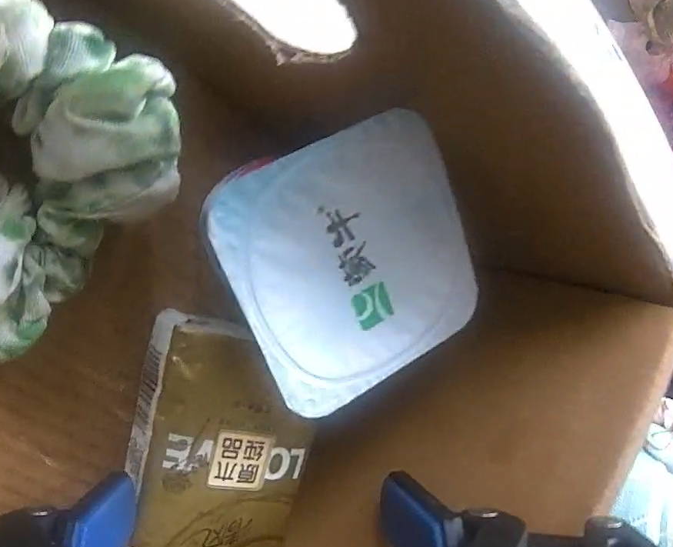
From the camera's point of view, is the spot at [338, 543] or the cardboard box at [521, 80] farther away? The spot at [338, 543]
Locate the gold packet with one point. [214, 465]
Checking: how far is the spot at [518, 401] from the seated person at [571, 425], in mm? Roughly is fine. Not in the image
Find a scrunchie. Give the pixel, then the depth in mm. [20, 166], 134 mm
